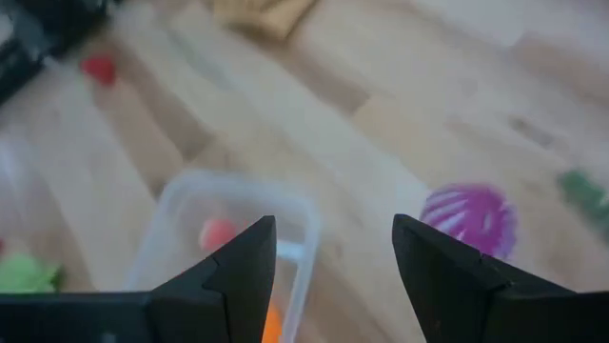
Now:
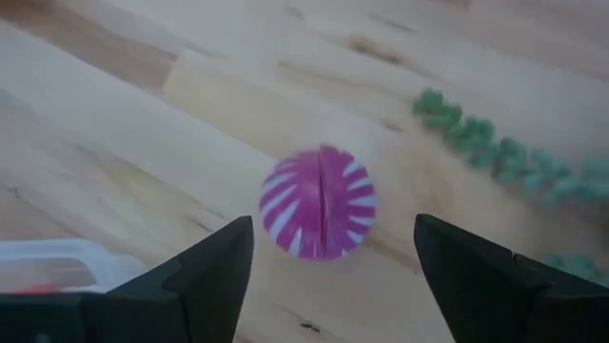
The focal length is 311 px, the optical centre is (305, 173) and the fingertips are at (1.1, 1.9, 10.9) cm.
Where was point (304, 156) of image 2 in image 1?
[470, 186]
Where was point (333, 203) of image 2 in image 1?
[493, 221]
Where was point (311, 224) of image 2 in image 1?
[473, 230]
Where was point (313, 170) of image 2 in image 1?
[482, 194]
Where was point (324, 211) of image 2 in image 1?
[485, 224]
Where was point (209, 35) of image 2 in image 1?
[399, 88]
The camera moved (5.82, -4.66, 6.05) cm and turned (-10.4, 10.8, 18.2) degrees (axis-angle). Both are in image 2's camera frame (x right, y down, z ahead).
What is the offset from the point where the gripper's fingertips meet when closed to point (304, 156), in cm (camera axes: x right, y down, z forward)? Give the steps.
Match in image 1: (470, 186)
Lens distortion: small
Without the rotation = (470, 186) rotated by (10.4, -10.8, -18.2) degrees = (392, 90)
Disparity in x = 392 − 304 = 88 px
Pixels from centre = 392 − 305 = 87 px
Depth = (focal length × move right − pixels from centre × move ahead) ÷ disparity = (311 × 5.82 − 87 × 6.05) ÷ 88 = (1810.02 − 526.35) ÷ 88 = 1283.67 ÷ 88 = 14.6 cm
Right of the camera = (x − centre x) × depth ÷ focal length = (304 − 305) × 14.6 ÷ 311 = 0.0 cm
Down from the camera = (y − centre y) × depth ÷ focal length = (156 − 173) × 14.6 ÷ 311 = -0.8 cm
From the fingertips = (right, down, depth) − fingertips = (0.0, -0.8, 14.6) − (1.1, 1.9, 10.9) = (-1.1, -2.7, 3.7) cm
If I closed now, would that point be between the fingertips? no
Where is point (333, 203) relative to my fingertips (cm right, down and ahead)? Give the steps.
Match in image 1: (493, 221)
Lens distortion: small
Without the rotation = (493, 221) rotated by (10.4, -10.8, -18.2) degrees = (418, 116)
Disparity in y = 116 − 203 = -87 px
Pixels from centre = 116 − 173 = -57 px
Depth = (focal length × move down − pixels from centre × move ahead) ÷ disparity = (311 × (-4.66) − (-57) × 6.05) ÷ (-87) = (-1449.26 − (-344.85)) ÷ (-87) = -1104.41 ÷ (-87) = 12.7 cm
Right of the camera = (x − centre x) × depth ÷ focal length = (333 − 305) × 12.7 ÷ 311 = 1.1 cm
Down from the camera = (y − centre y) × depth ÷ focal length = (203 − 173) × 12.7 ÷ 311 = 1.2 cm
From the fingertips = (right, down, depth) − fingertips = (1.1, 1.2, 12.7) − (1.1, 1.9, 10.9) = (0.0, -0.7, 1.8) cm
If I closed now, would that point be between the fingertips? no
